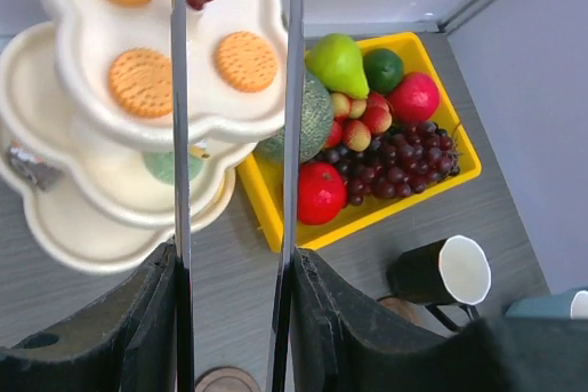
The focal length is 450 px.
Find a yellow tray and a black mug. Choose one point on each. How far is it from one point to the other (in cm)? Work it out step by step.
Yellow tray: at (404, 42), depth ~ 69.7 cm
Black mug: at (435, 274), depth ~ 53.2 cm
Difference in the image plane ~ 33.5 cm
Depth difference = 69.7 - 53.2 = 16.5 cm
Distance = sqrt(difference in the image plane**2 + depth difference**2) = sqrt(33.5**2 + 16.5**2) = 37.3 cm
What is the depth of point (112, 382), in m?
0.061
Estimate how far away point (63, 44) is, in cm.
27.0
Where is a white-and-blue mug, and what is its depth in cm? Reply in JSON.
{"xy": [580, 303], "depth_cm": 61.8}
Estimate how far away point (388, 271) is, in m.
0.634
